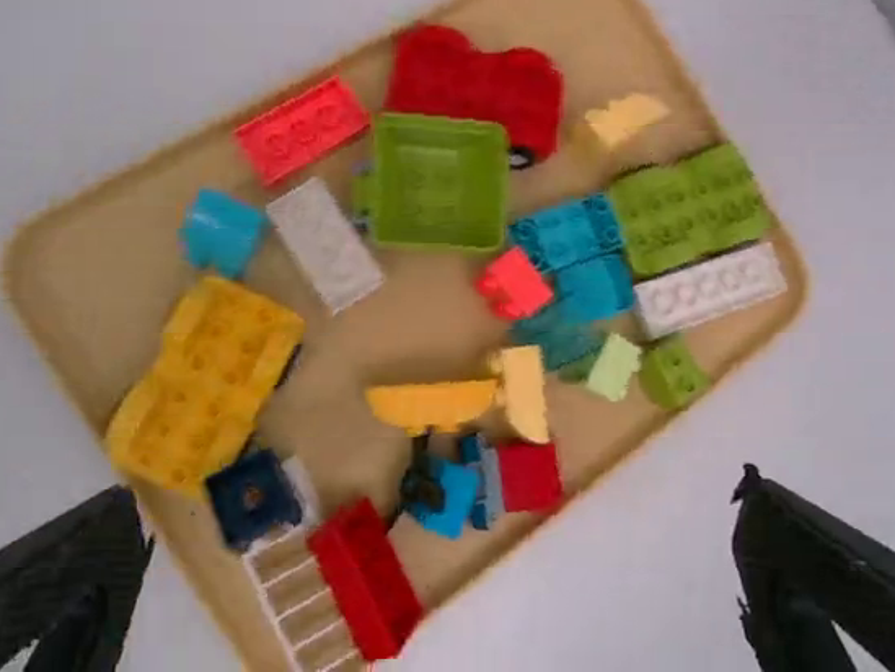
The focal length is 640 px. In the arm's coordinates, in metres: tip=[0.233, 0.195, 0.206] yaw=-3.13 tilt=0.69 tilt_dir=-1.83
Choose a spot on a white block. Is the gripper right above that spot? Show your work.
White block: pixel (687, 297)
Spot straight below the gripper: (341, 447)
Error right in the image ≈ 0.191 m
Error up in the image ≈ 0.081 m
Image right, in the arm's axes = (cos(yaw), sin(yaw)) = (cos(-3.13), sin(-3.13)) = (-1.000, -0.012)
Image up, in the arm's axes = (-sin(yaw), cos(yaw)) = (0.012, -1.000)
Move = error right × image right + error up × image up = 0.191 × (-1.000, -0.012) + 0.081 × (0.012, -1.000) = (-0.190, -0.083) m
Goal = tip + move = (0.233, 0.195) + (-0.190, -0.083) = (0.043, 0.112) m
Distance to move = √((-0.190)² + (-0.083)²) = 0.207 m
Lined up (within 0.02 m)? 0.207 ≥ 0.02, so no
